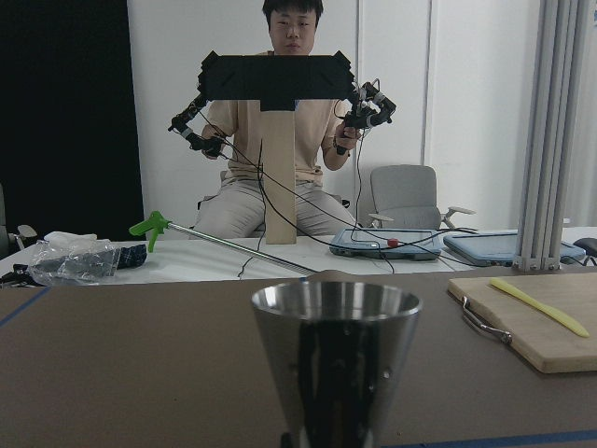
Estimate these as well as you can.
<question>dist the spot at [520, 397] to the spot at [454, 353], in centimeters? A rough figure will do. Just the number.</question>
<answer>9</answer>
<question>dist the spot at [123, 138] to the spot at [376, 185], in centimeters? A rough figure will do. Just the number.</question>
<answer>142</answer>
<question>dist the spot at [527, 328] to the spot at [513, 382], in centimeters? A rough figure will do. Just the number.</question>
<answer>10</answer>
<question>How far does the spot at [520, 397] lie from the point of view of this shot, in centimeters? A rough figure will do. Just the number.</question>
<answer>39</answer>
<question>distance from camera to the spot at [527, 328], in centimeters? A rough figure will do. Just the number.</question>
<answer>49</answer>
